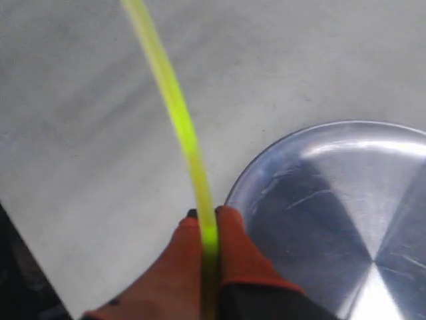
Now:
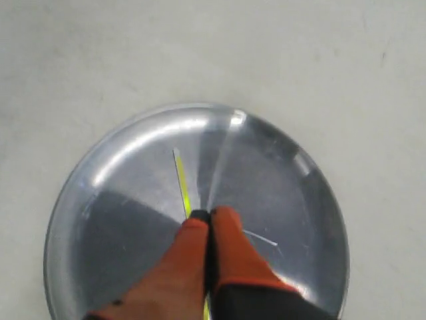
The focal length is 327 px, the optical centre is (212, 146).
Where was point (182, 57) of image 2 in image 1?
[363, 66]
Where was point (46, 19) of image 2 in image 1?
[230, 27]
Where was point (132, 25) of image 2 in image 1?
[310, 32]
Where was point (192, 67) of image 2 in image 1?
[374, 78]
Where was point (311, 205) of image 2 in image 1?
out of view
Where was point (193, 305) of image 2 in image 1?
on the gripper
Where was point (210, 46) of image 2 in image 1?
[396, 55]
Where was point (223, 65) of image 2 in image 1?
[412, 77]
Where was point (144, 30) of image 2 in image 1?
[323, 37]
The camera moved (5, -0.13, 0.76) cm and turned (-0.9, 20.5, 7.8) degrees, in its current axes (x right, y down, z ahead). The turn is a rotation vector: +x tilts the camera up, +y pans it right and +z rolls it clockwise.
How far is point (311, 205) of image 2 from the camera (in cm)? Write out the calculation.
Match in image 1: out of view, so can't triangulate
Depth by eye ≈ 31.8 cm
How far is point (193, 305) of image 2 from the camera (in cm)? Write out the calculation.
Match in image 1: it moves with the camera, so can't triangulate
Depth by eye ≈ 6.2 cm
